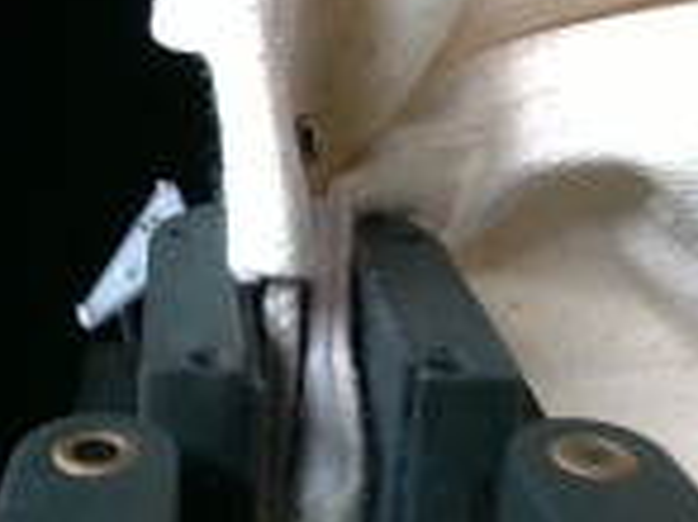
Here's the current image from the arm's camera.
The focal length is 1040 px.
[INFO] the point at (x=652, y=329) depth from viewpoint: 16.8 centimetres
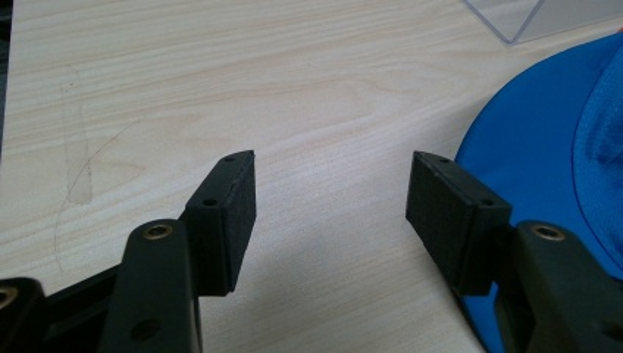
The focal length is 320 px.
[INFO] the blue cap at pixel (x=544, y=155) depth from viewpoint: 13.3 centimetres
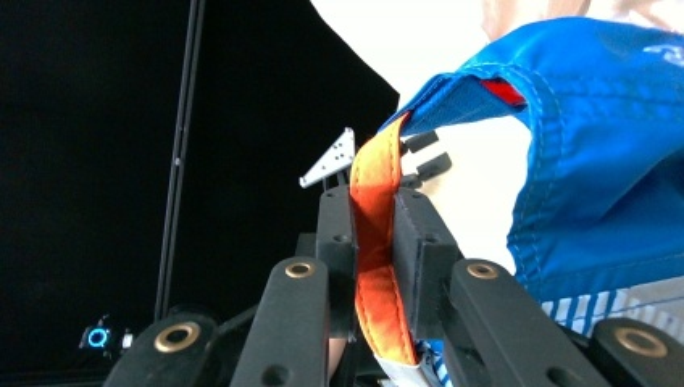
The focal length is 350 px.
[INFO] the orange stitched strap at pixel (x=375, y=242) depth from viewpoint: 12.9 centimetres
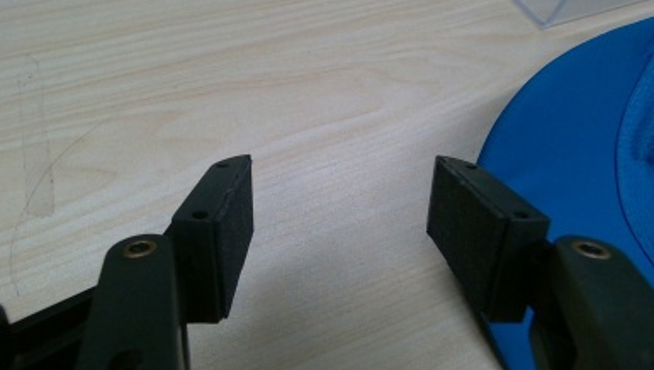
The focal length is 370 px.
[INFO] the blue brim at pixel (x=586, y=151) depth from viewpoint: 13.4 centimetres
